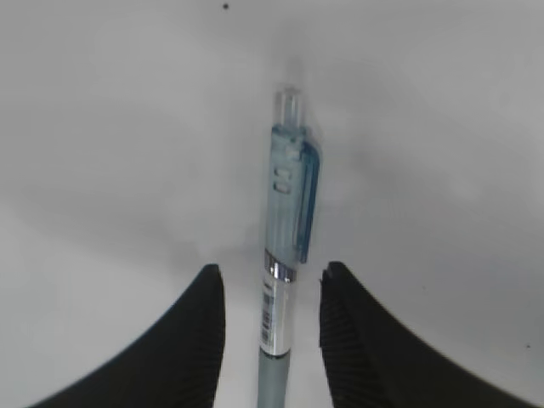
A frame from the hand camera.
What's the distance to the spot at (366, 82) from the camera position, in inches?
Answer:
Roughly 5.0 in
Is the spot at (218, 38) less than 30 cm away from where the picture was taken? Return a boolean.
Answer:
True
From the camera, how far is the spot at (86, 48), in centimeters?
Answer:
Roughly 12.6 cm
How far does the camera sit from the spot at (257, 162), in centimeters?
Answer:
Roughly 13.8 cm
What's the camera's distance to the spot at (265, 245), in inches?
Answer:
Roughly 5.7 in
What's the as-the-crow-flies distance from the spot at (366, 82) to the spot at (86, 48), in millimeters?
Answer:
Roughly 85 mm
